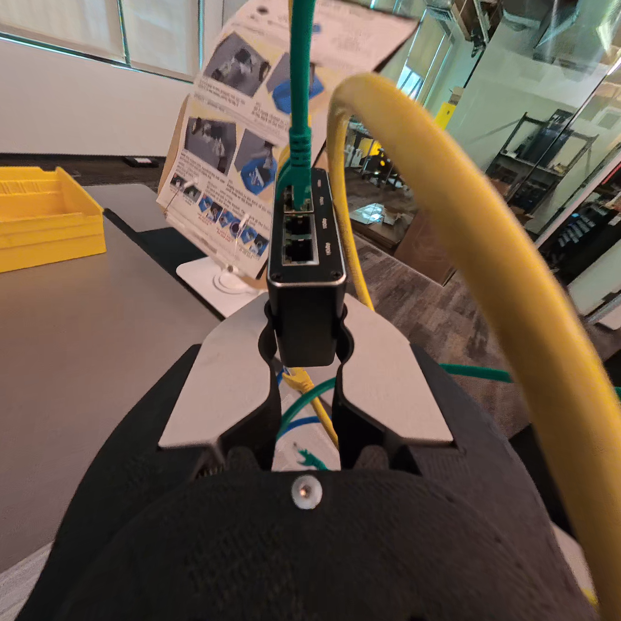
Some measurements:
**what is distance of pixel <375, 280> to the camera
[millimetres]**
about 2316 millimeters

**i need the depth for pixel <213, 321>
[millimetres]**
about 521 millimeters

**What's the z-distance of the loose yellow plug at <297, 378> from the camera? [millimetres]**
about 255 millimeters

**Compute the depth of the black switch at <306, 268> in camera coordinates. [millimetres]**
about 91 millimeters

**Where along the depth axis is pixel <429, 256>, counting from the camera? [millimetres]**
about 2534 millimeters

